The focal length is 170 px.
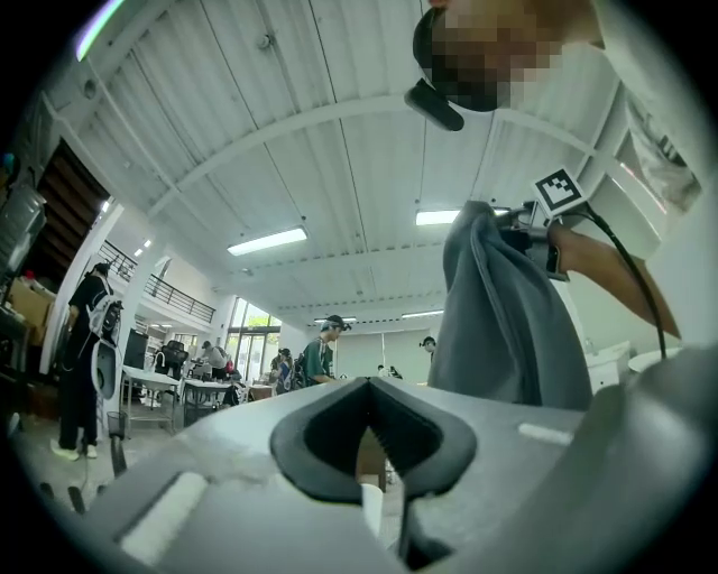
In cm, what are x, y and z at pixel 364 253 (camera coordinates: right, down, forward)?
(0.9, -57.5, 254.0)

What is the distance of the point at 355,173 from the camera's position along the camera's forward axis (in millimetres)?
1457

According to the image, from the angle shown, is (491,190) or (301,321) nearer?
(491,190)

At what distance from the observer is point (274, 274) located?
104.82 inches

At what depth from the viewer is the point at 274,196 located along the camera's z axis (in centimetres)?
159.9

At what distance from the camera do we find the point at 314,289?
356.8cm

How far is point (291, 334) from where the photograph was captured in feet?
15.01

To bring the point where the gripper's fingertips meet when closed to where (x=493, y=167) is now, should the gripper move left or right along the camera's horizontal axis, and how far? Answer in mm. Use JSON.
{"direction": "right", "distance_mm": 1356}

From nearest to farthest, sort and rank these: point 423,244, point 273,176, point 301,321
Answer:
point 273,176
point 423,244
point 301,321

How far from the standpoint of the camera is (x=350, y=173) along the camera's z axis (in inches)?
57.23

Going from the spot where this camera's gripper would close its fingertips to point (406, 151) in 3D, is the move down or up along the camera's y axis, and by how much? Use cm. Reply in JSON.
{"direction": "up", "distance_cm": 133.3}

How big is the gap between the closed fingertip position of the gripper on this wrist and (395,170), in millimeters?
1845

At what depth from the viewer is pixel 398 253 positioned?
246.0cm

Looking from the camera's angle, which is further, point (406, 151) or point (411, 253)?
point (411, 253)

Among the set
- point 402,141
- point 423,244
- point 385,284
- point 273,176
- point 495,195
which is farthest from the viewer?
point 385,284

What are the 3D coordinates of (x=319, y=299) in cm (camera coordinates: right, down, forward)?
(-108.5, 20.8, 405.6)

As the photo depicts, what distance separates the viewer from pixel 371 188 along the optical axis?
1620mm

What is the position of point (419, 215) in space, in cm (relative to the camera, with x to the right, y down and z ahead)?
(56.1, -76.8, 158.1)

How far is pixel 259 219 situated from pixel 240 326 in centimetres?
441.4

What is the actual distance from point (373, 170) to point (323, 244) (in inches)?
48.87

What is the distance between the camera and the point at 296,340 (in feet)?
14.83

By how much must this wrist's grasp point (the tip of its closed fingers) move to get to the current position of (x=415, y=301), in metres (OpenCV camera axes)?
(1.252, 0.178, 3.869)

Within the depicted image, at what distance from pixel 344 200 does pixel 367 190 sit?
0.27 meters

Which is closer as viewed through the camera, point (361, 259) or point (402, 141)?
point (402, 141)

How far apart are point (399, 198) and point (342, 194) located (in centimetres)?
63.6

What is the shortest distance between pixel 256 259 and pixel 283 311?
2.02 metres

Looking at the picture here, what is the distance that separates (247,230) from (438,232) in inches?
104.36
